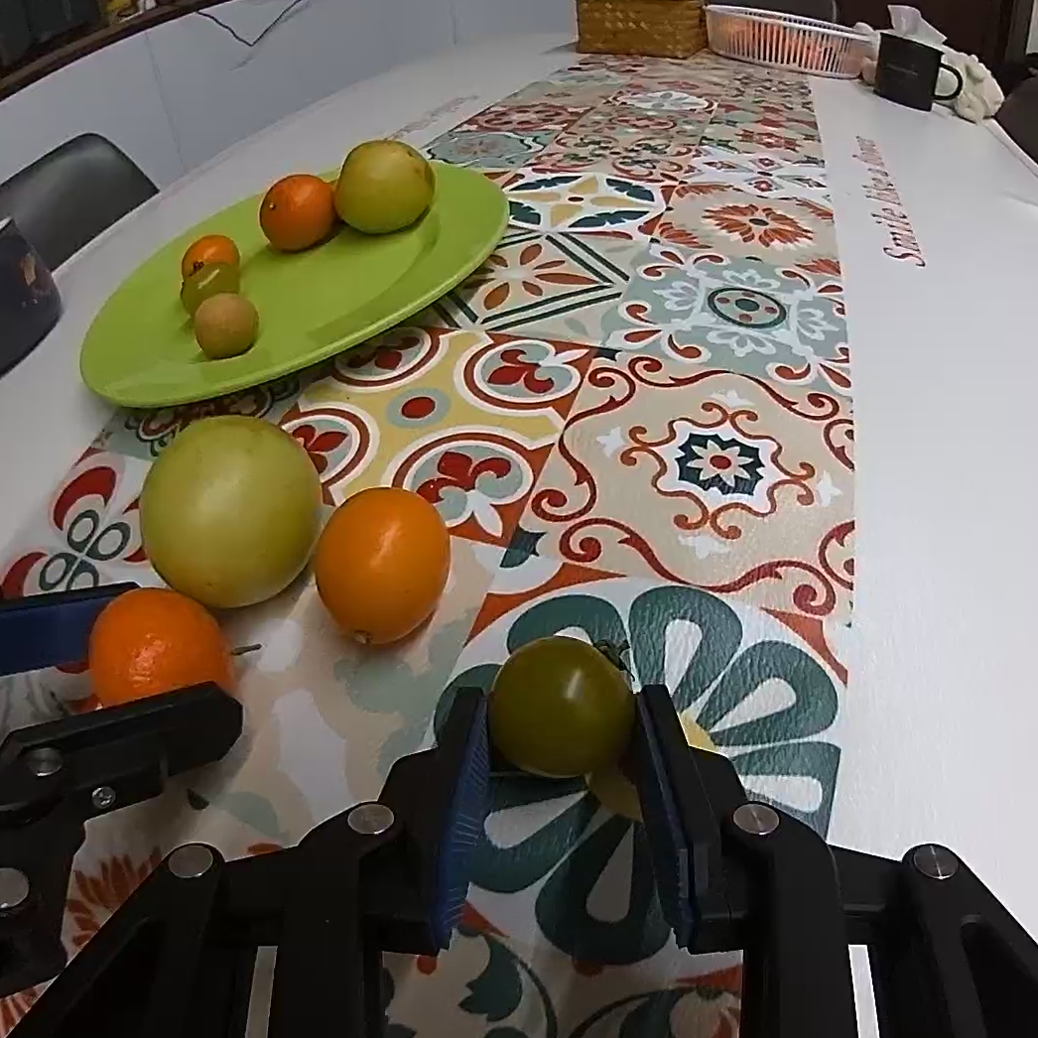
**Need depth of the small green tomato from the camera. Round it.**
10cm.

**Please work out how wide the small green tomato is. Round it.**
3cm.

